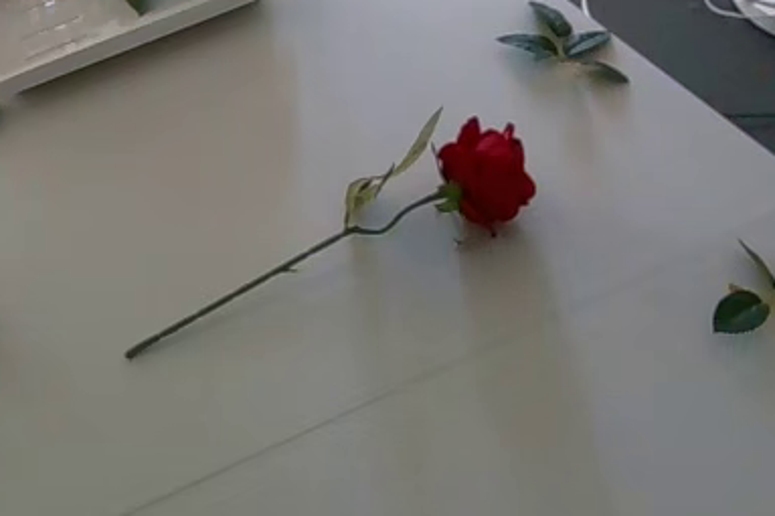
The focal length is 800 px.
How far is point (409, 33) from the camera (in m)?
0.824
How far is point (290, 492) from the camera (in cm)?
50.9
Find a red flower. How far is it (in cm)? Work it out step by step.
Position in the image: (480, 177)
Edge pixels: (458, 140), (521, 208)
Span in pixels = √((521 − 458)² + (208 − 140)²) = 93 px
Physical span ≈ 7.0 cm
Depth = focal length × physical span / span in pixels = 800 × 7.0 / 93 = 60.2 cm
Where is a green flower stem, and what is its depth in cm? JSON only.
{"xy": [429, 199], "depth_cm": 63.8}
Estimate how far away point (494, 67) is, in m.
0.765
